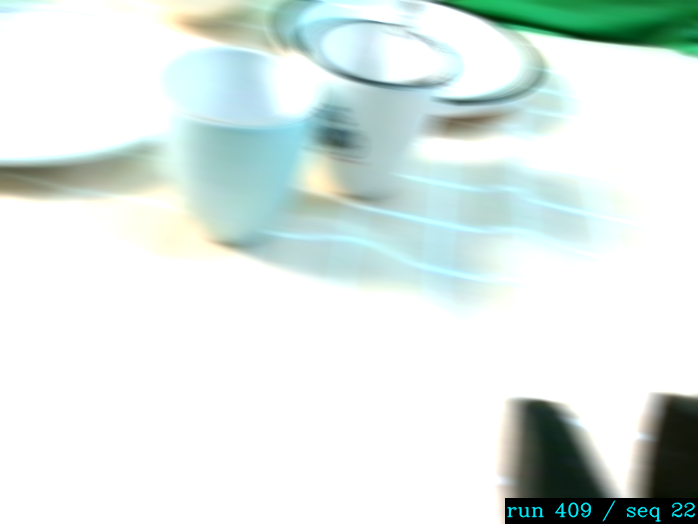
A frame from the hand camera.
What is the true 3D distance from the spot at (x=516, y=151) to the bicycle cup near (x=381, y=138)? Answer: I get 143 mm.
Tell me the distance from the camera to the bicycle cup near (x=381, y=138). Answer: Roughly 334 mm.
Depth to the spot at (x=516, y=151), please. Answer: The camera is 440 mm from the spot at (x=516, y=151).
